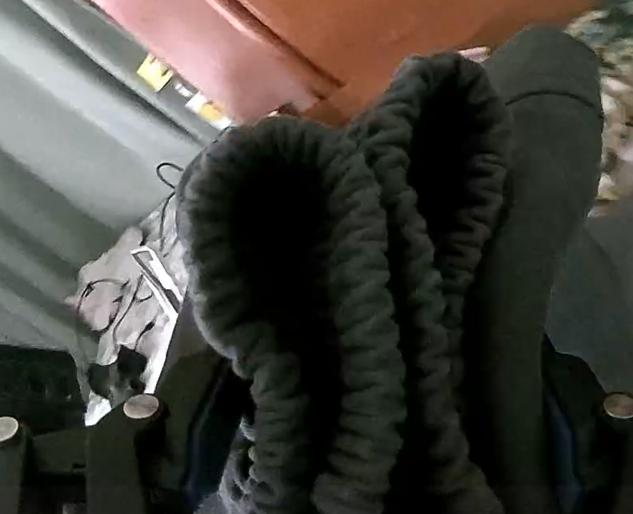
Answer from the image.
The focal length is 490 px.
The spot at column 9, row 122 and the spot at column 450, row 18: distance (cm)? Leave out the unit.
88.5
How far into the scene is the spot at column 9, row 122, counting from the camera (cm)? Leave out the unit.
86.5
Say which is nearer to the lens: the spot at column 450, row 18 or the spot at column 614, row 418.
spot at column 614, row 418
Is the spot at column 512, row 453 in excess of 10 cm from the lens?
nope
